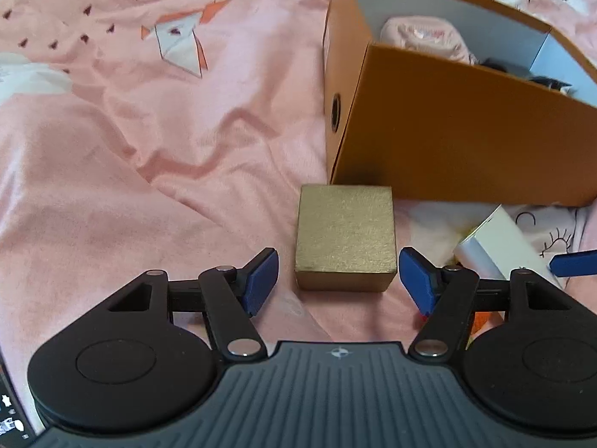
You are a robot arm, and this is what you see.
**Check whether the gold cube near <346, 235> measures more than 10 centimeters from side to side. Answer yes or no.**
no

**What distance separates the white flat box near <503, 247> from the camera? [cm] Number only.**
19.8

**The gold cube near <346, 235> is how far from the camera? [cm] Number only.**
18.8

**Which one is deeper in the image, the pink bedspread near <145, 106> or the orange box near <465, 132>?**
pink bedspread

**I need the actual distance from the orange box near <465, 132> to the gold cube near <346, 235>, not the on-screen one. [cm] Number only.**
9.7

